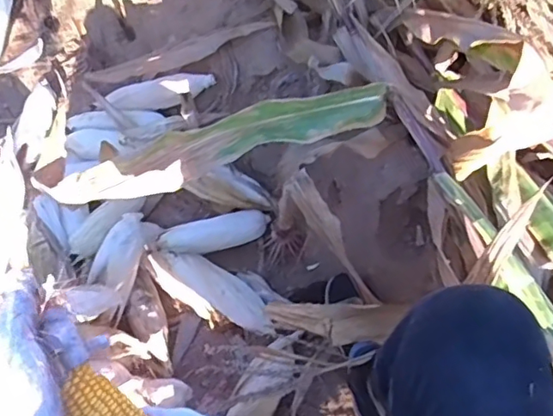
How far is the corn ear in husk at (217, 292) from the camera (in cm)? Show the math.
Edges: (152, 249), (263, 333)
Physical size ≈ 23.6 cm
Size in pixels = sqrt((263 - 152)^2 + (333 - 249)^2) = 139 px
Focal length ≈ 540 px
Depth = focal length * physical size / size in pixels = 540 * 23.6 / 139 = 91.7 cm
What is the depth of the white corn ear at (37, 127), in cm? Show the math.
Edges: (45, 81), (16, 153)
Physical size ≈ 15.9 cm
Size in pixels = sqrt((45 - 16)^2 + (153 - 81)^2) = 78 px
Depth = focal length * physical size / size in pixels = 540 * 15.9 / 78 = 110.1 cm
